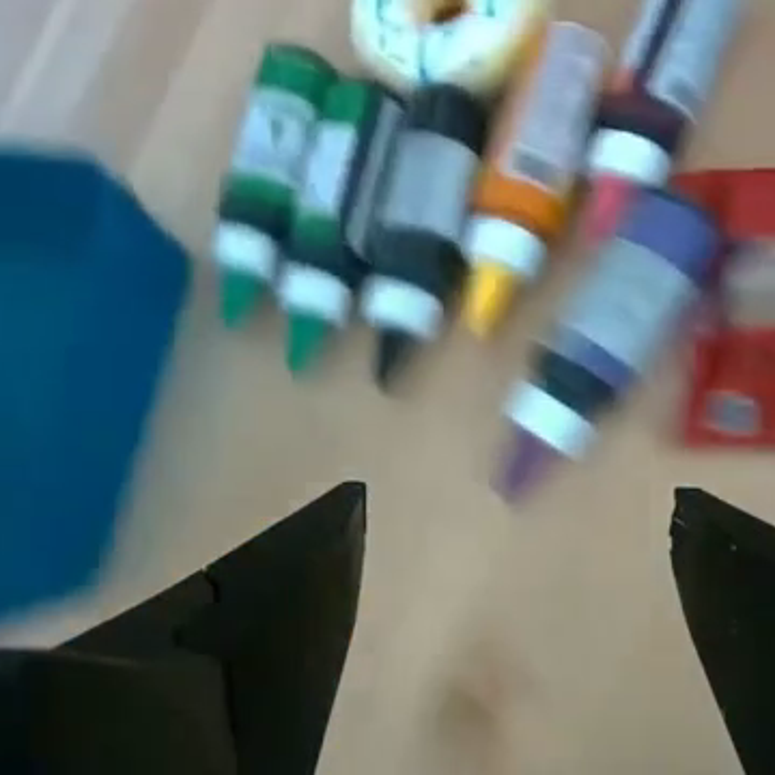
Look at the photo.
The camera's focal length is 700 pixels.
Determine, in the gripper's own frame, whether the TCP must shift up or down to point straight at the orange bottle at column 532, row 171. up
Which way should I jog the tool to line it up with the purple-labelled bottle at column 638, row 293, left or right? right
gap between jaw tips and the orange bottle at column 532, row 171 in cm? 17.8 cm
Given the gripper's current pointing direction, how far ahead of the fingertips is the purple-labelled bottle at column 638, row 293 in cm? 13.6 cm
